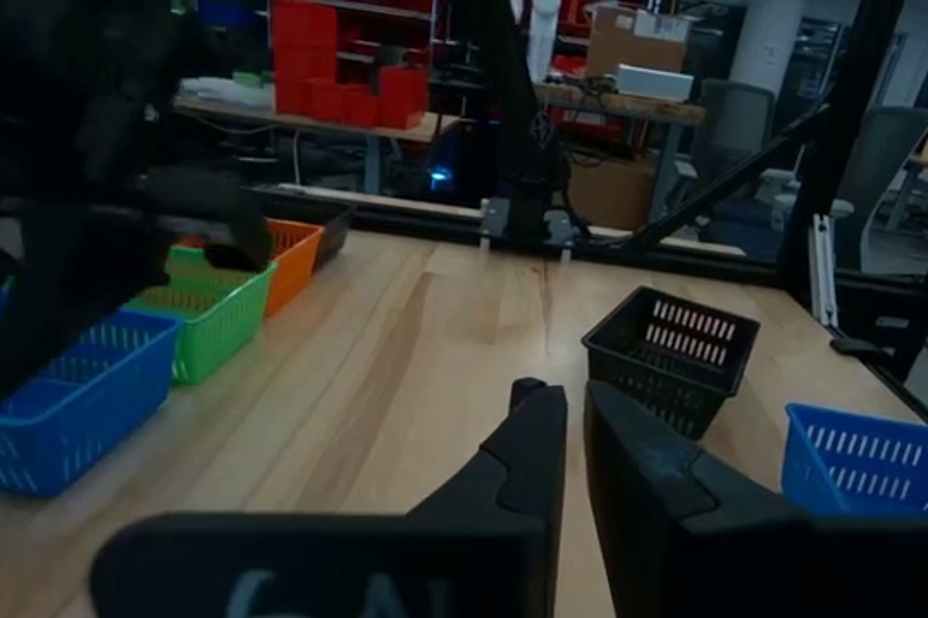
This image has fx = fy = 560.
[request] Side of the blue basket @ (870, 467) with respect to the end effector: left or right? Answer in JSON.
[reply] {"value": "right"}
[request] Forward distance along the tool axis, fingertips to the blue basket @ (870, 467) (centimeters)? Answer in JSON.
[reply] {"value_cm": 21.8}
